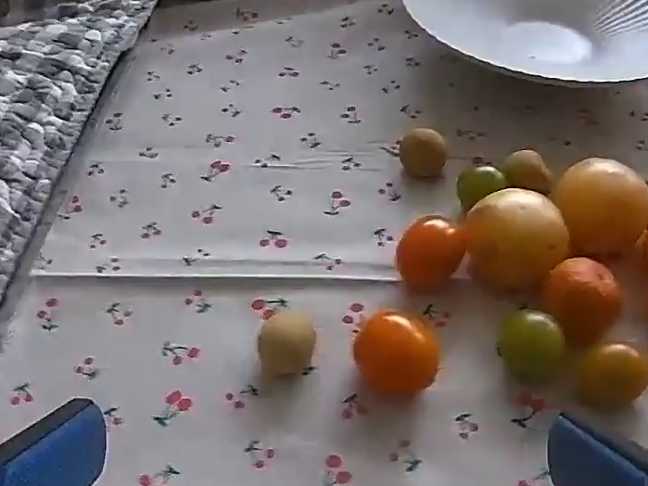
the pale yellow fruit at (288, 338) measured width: 1 inch
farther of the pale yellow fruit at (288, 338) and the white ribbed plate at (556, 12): The white ribbed plate
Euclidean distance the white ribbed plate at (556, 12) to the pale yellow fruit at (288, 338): 13 inches
